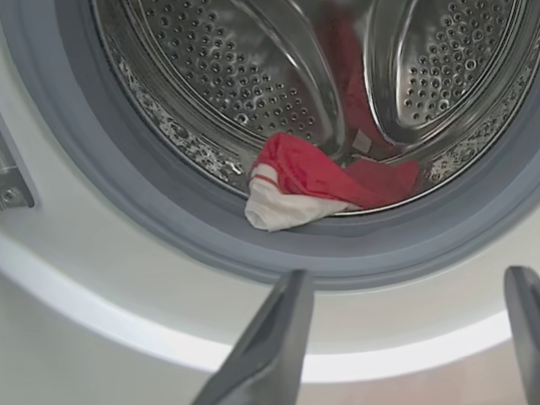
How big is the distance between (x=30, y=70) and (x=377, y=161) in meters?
0.21

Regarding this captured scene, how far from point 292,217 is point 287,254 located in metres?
0.03

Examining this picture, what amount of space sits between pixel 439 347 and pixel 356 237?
11.1 centimetres

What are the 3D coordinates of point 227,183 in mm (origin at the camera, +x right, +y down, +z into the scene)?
(-25, -12, 331)

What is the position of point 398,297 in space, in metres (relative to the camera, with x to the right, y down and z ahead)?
(0.091, 0.068, 0.341)

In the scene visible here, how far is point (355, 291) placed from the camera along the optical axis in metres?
0.34

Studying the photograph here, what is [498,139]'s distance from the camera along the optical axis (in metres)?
0.30

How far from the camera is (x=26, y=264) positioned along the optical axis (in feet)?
1.09

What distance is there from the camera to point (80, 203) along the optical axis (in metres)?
0.33

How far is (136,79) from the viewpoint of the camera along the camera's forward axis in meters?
0.34

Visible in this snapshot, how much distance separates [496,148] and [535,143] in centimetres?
3.3

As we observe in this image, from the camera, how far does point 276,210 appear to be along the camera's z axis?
33.0cm

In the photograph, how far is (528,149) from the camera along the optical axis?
0.902ft

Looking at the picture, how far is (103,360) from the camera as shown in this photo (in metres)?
0.38

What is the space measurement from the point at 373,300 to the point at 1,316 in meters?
0.24

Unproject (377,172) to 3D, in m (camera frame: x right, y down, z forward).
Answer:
(0.077, -0.022, 0.353)

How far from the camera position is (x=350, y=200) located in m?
0.34

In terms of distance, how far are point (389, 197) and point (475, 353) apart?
0.458 ft
